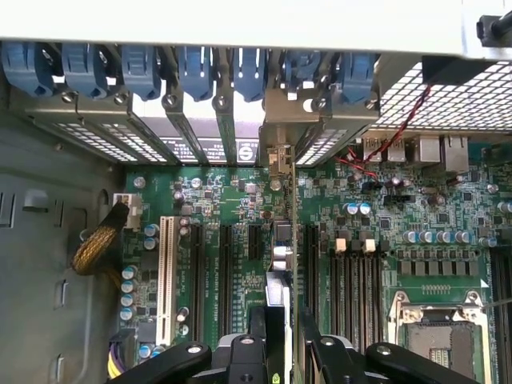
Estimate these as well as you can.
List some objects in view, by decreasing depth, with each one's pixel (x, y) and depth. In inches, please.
1. green motherboard: [402, 265]; 9.2 in
2. blue plastic clip: [301, 66]; 4.6 in
3. blue plastic clip: [355, 76]; 4.5 in
4. blue plastic clip: [195, 75]; 4.4 in
5. blue plastic clip: [249, 66]; 4.4 in
6. blue plastic clip: [84, 70]; 4.4 in
7. blue plastic clip: [139, 63]; 4.3 in
8. blue plastic clip: [26, 66]; 4.3 in

